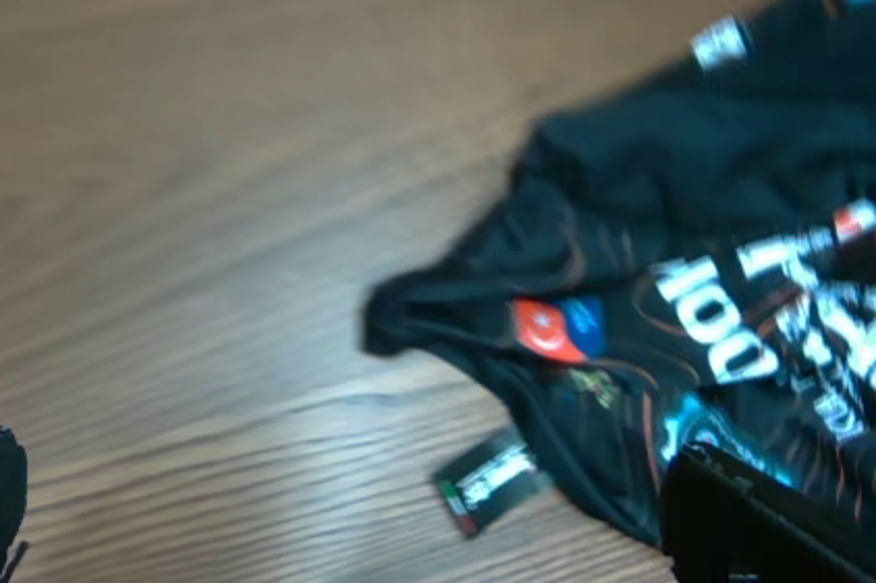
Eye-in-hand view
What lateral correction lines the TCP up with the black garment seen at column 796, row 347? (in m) 0.204 m right
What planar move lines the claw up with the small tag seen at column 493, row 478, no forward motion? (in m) 0.061 m right, 0.146 m down
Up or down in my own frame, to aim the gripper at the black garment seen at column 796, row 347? down
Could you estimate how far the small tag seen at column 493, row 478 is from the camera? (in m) 0.282 m
